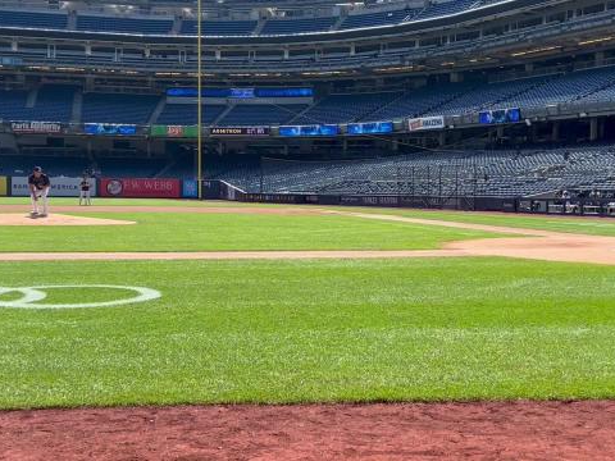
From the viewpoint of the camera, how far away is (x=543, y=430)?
4.03 metres

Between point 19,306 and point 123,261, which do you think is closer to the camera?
point 19,306

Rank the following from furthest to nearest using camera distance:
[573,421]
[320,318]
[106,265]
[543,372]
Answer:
[106,265] → [320,318] → [543,372] → [573,421]

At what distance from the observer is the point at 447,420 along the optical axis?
4.22m

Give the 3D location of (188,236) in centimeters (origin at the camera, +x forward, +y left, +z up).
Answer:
(1964, 337, -16)

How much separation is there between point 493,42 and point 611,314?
54.0 meters

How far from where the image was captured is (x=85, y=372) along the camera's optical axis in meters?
5.16

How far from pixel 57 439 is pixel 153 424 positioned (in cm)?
54

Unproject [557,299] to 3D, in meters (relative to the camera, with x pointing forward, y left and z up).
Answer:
(8.53, -3.12, -0.85)

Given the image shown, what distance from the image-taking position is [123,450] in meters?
3.73

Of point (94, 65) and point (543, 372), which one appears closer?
point (543, 372)

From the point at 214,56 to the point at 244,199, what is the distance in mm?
24209

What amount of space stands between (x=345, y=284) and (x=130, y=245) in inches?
317

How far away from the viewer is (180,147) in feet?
249

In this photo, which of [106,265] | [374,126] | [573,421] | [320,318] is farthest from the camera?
[374,126]

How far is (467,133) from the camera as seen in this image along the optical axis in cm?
6289

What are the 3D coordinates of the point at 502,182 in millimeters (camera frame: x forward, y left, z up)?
(46635, -13299, 3272)

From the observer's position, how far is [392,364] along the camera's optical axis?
5.44 meters

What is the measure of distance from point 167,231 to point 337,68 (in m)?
51.5

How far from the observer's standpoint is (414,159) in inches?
2370

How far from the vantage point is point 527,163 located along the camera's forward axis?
162ft

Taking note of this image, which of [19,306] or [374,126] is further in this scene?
[374,126]

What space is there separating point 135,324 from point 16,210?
30453mm
